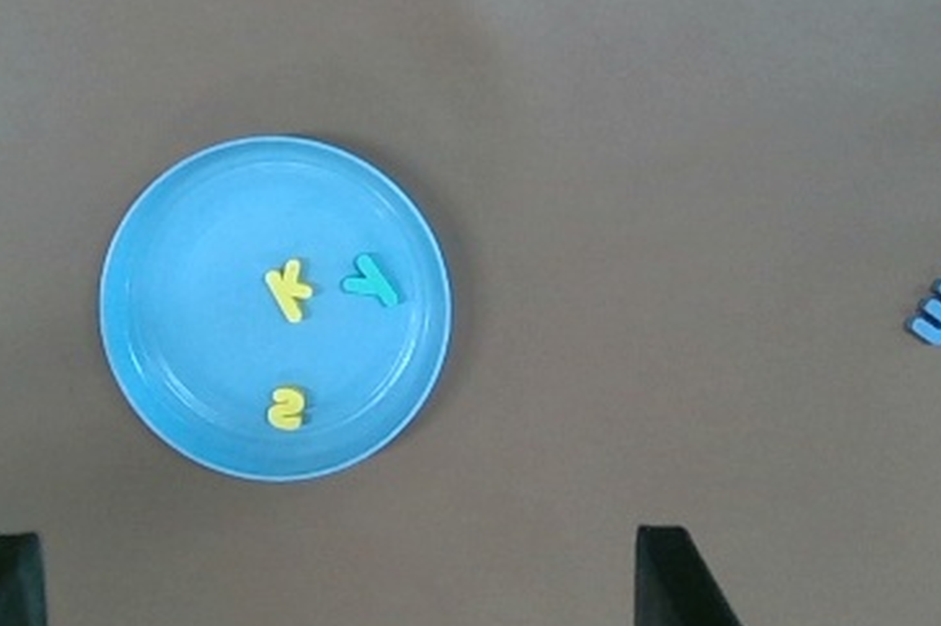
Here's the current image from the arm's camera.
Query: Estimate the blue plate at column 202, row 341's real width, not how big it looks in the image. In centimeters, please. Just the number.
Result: 19.7
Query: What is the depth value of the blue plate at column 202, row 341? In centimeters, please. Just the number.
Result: 58.4
